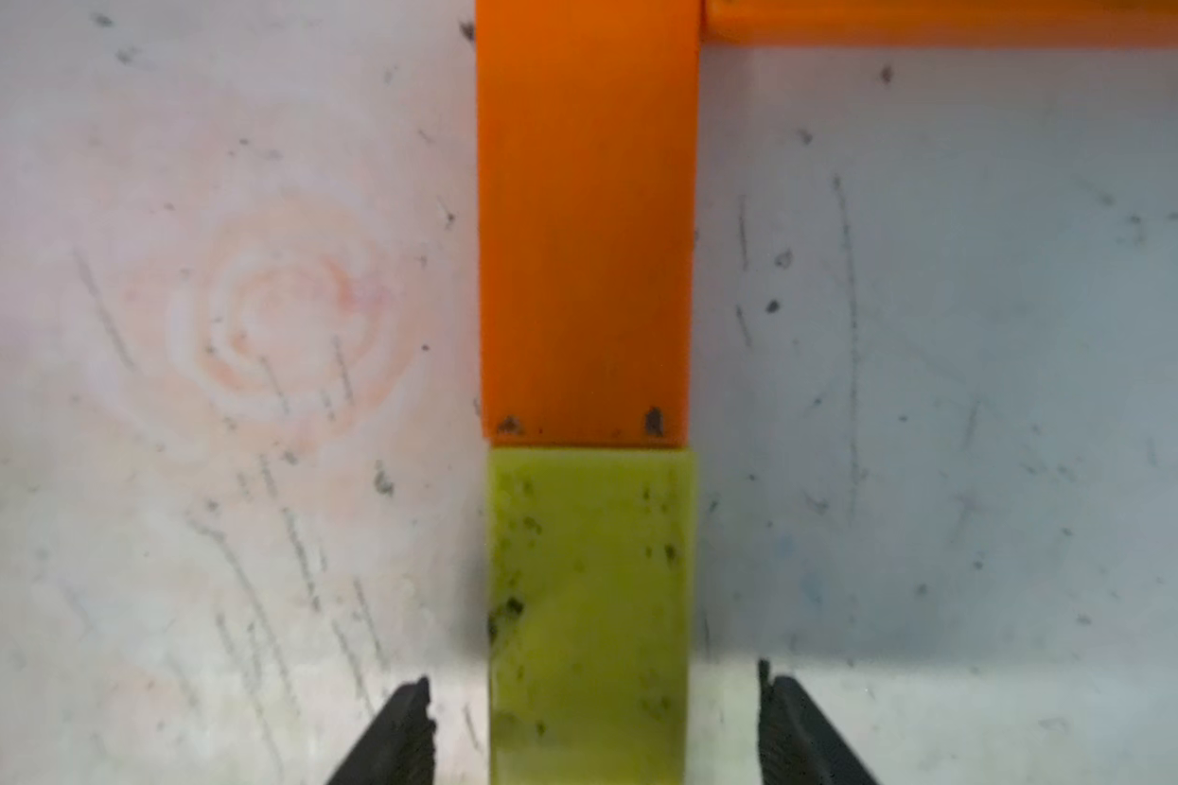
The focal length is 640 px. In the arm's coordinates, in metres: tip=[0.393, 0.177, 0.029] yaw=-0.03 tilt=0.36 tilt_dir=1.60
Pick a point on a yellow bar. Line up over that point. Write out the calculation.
Yellow bar: pixel (589, 590)
Going straight down, the gripper lands at: (585, 708)
Offset right in the image ≈ 0.000 m
Offset up in the image ≈ 0.019 m
Image right, in the arm's axes = (cos(yaw), sin(yaw)) = (cos(-0.03), sin(-0.03)) = (1.000, -0.030)
Image up, in the arm's axes = (-sin(yaw), cos(yaw)) = (0.030, 1.000)
Move = offset right × image right + offset up × image up = 0.000 × (1.000, -0.030) + 0.019 × (0.030, 1.000) = (0.001, 0.019) m
Goal = tip + move = (0.393, 0.177) + (0.001, 0.019) = (0.394, 0.196) m
Length of the move = √(0.001² + 0.019²) = 0.019 m
Lined up before moving (within 0.02 m)? 0.019 < 0.02, so yes
